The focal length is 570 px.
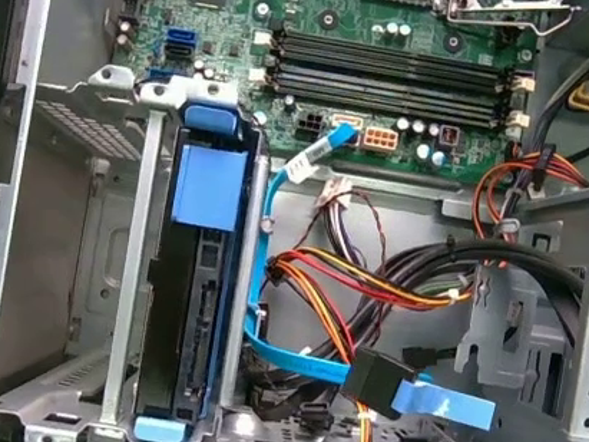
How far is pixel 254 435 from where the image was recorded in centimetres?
26.1

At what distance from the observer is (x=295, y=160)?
28.5 centimetres

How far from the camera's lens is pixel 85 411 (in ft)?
0.680

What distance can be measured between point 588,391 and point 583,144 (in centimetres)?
21.4

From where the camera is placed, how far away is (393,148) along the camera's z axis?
330mm

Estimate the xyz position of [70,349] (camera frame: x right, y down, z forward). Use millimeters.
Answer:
(-136, 78, 332)

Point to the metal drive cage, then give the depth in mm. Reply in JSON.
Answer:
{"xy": [129, 284], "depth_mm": 190}

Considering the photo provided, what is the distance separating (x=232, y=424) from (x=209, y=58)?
206mm

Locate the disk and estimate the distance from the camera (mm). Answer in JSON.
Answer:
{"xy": [197, 329], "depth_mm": 192}

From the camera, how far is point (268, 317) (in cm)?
32.5

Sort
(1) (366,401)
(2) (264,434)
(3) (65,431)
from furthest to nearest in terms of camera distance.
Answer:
(2) (264,434), (3) (65,431), (1) (366,401)

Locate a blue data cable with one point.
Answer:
(300, 360)

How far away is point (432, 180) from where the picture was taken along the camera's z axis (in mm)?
347

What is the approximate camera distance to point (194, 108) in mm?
186

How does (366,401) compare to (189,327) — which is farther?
(189,327)

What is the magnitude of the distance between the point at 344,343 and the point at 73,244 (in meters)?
0.166

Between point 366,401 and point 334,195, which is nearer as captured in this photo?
point 366,401

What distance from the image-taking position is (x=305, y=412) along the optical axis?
270mm

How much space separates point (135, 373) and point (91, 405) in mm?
37

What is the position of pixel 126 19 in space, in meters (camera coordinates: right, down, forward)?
(-0.096, -0.115, 0.326)
